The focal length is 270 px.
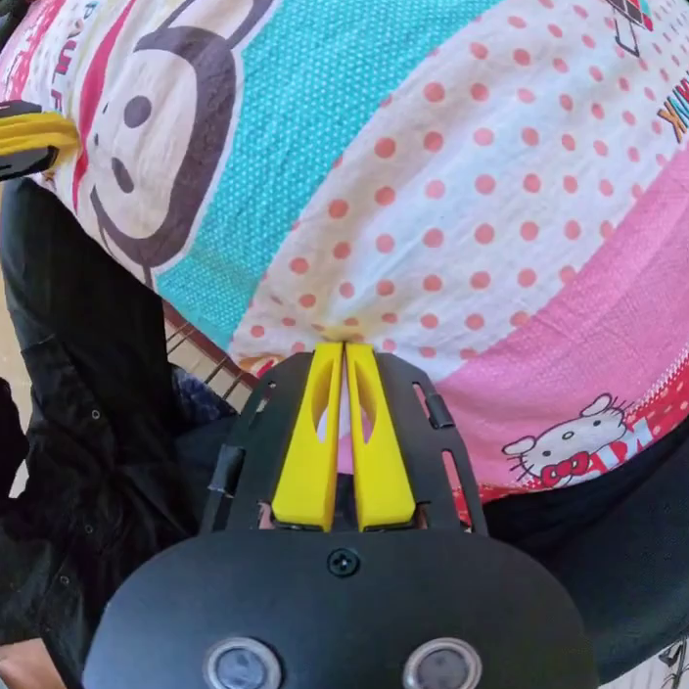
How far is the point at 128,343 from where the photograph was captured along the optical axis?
30.4cm

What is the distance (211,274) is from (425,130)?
0.13m

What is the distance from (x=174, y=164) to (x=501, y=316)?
178 mm

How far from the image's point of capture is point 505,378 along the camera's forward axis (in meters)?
0.13

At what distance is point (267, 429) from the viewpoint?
7.9cm

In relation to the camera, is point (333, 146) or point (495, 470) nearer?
point (333, 146)

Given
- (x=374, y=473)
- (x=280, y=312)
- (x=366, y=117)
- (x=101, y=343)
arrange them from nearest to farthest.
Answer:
(x=374, y=473)
(x=366, y=117)
(x=280, y=312)
(x=101, y=343)

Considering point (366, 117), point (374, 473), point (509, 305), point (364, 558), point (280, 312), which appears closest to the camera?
point (364, 558)

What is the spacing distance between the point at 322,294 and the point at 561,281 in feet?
0.39

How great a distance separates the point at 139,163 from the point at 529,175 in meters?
0.19

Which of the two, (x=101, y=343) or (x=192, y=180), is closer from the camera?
(x=192, y=180)

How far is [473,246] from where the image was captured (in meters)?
0.11

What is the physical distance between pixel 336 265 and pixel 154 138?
12.0 centimetres

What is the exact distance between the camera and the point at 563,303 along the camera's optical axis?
109 millimetres

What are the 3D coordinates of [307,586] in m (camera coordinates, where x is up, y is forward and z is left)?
(-0.045, 0.039, 0.007)

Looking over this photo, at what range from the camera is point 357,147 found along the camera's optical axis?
9.6 centimetres

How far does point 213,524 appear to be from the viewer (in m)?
0.05

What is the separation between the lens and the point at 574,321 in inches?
4.34

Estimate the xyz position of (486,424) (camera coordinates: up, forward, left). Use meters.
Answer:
(-0.048, 0.150, -0.087)

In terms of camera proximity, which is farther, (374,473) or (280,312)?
(280,312)

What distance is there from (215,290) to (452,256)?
0.13m

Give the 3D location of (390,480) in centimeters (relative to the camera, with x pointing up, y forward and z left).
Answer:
(-3.5, 6.5, -1.2)

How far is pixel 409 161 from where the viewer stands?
99mm
